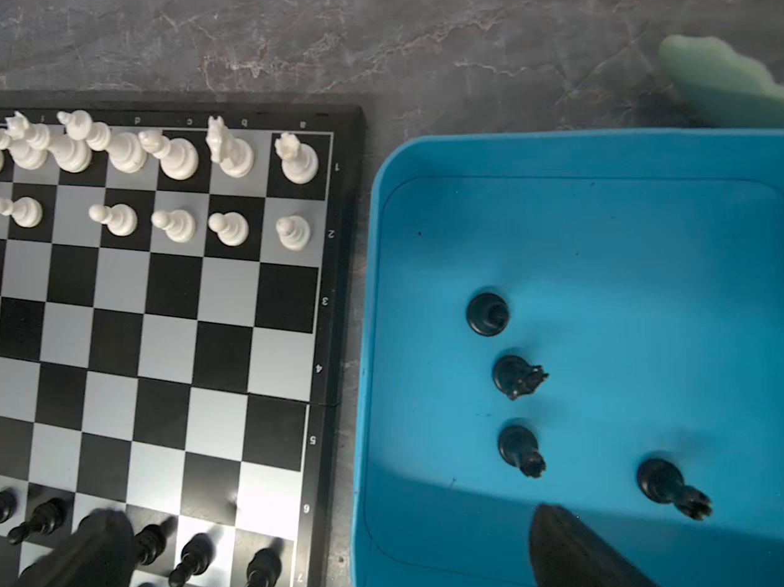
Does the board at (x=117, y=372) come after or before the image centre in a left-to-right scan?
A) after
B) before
B
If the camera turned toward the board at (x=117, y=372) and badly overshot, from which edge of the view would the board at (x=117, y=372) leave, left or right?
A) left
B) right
B
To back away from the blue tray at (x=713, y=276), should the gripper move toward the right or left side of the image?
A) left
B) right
A
